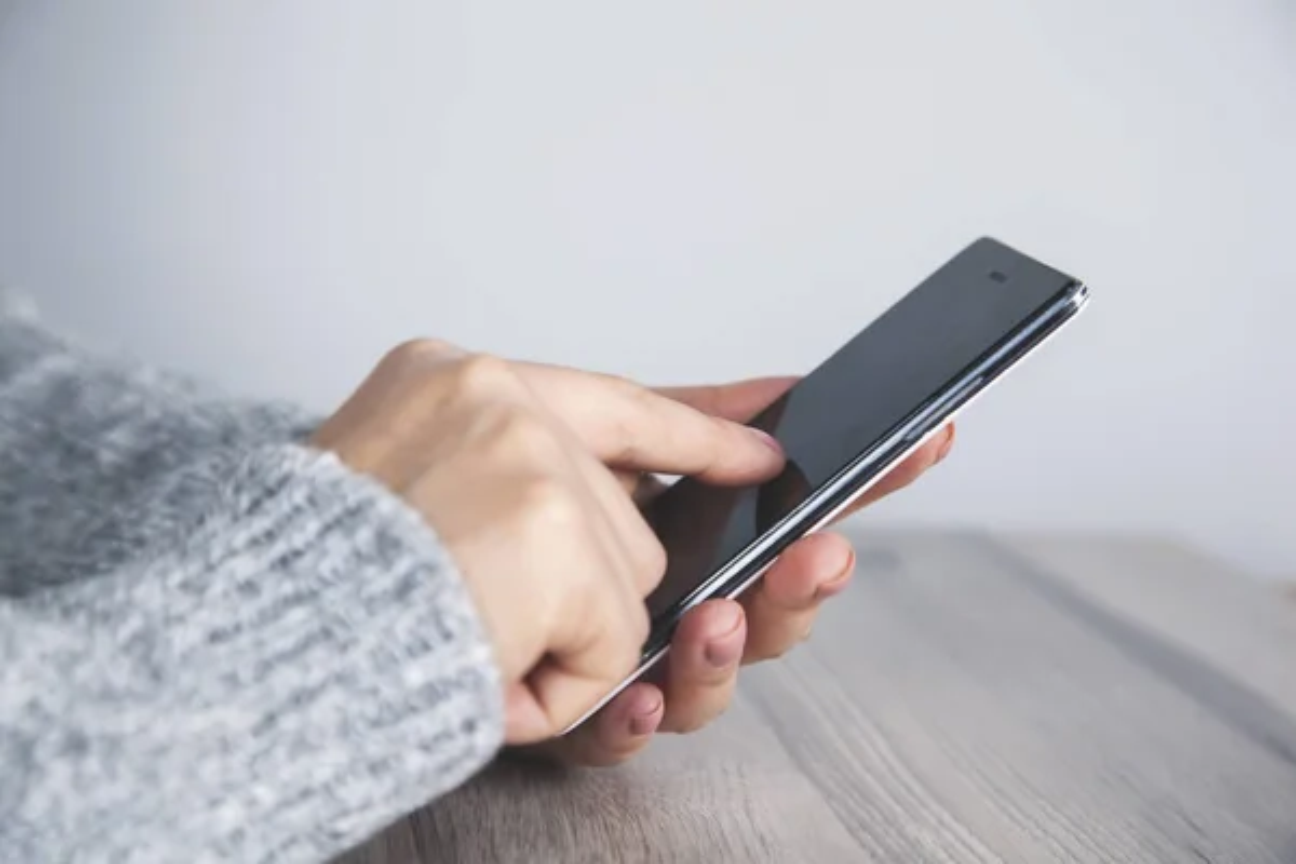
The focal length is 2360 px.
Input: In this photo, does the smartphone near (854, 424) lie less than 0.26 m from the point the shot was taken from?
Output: no
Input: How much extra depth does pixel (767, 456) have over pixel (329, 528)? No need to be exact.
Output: 0.10 m
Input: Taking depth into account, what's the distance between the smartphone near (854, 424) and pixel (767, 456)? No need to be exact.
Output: 0.02 m
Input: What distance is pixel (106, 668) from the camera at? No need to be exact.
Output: 0.37 m
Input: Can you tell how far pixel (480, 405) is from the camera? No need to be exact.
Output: 0.41 m
